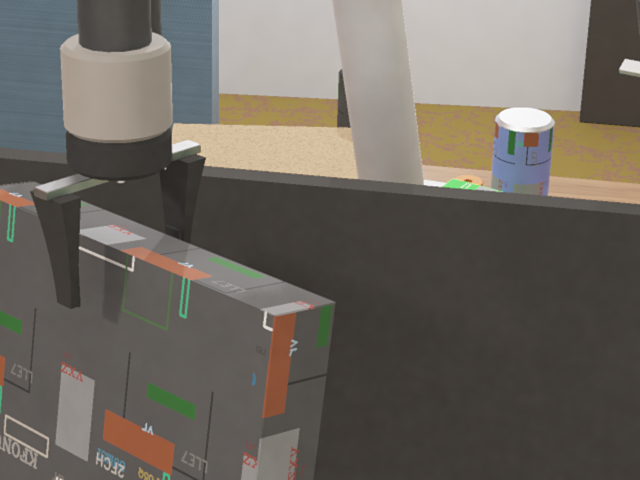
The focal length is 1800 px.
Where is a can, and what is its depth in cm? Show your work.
Pixel: (522, 151)
Edges: (494, 148), (551, 153)
Apparent size = sqrt((551 - 494)**2 + (153 - 148)**2) = 57 px
Physical size ~ 6.5 cm
Distance = focal length * physical size / apparent size = 1800 * 6.5 / 57 = 205.3 cm
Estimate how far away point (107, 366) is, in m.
1.161
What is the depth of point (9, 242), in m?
1.218
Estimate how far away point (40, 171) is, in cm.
143.5
